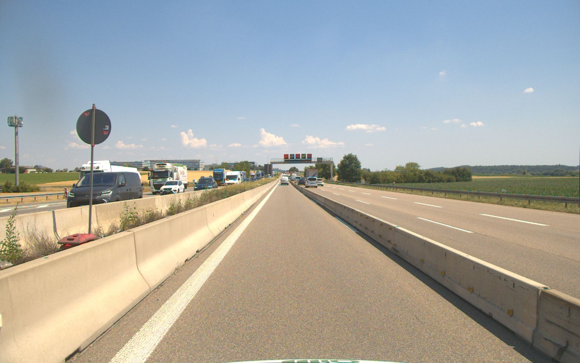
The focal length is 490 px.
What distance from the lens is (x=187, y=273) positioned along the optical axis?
8042 mm

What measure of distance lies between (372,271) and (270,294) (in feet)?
7.81

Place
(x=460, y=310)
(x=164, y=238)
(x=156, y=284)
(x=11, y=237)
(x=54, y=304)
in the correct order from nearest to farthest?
(x=54, y=304), (x=460, y=310), (x=156, y=284), (x=164, y=238), (x=11, y=237)

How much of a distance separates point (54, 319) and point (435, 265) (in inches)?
223

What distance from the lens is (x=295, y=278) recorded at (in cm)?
750

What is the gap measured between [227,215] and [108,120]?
6267mm

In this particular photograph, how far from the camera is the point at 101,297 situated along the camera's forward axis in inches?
201

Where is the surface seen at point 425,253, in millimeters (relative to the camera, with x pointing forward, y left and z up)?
(8332, -2240, -1208)

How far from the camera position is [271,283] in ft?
23.5

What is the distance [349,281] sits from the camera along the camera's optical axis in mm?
7480

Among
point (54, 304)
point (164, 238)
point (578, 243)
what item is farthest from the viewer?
point (578, 243)

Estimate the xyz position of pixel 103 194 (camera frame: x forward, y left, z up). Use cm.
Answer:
(2006, 787, -65)

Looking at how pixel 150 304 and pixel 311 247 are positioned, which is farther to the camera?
pixel 311 247

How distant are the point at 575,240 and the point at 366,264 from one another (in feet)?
24.6

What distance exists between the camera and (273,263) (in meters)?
8.93

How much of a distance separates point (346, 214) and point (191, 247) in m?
10.0

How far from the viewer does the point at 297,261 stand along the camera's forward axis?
9170 millimetres

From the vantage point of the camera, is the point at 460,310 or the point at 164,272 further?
the point at 164,272

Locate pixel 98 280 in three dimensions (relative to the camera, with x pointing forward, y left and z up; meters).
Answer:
(5.05, 2.03, -1.00)

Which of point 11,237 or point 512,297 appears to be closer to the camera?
point 512,297

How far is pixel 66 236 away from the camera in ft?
35.5

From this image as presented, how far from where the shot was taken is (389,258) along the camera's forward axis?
9.50 metres

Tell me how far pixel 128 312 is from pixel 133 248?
1141mm
